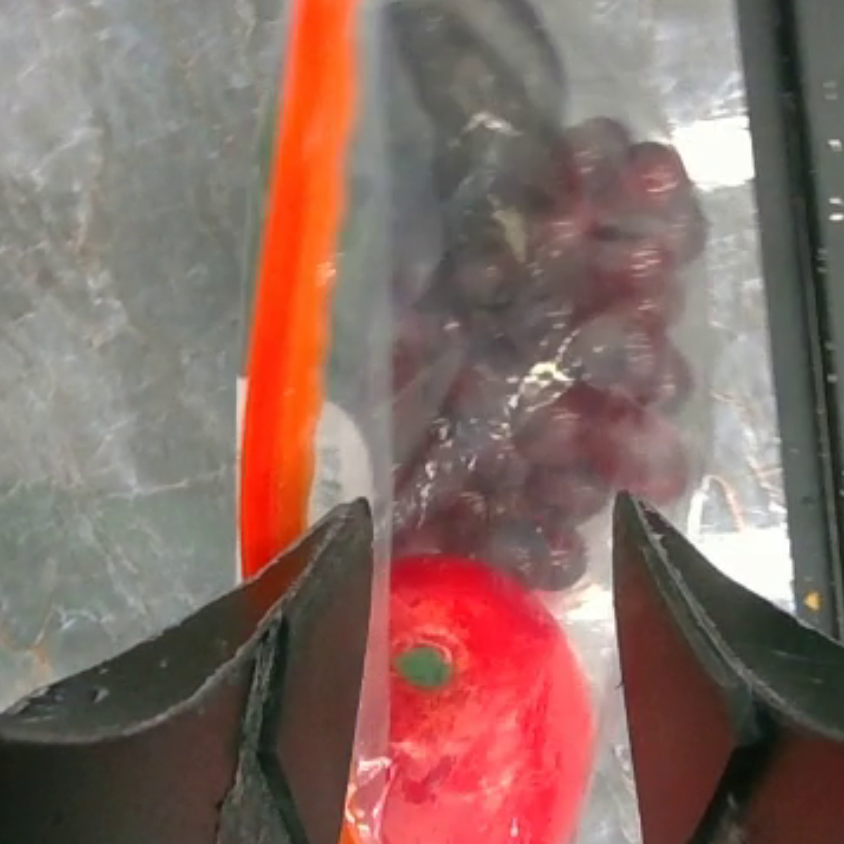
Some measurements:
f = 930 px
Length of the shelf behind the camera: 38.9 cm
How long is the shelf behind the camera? The shelf behind the camera is 38.9 cm long.
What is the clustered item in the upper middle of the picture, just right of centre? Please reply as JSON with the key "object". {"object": "bunch of dark red grapes"}
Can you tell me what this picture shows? Two dark gripper fingers reach toward a shiny red, rounded object beside a bunch of dark red grapes seen through clear plastic, with a bright orange strip to the left, all on a grey marbled surface.
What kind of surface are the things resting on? A grey marbled surface
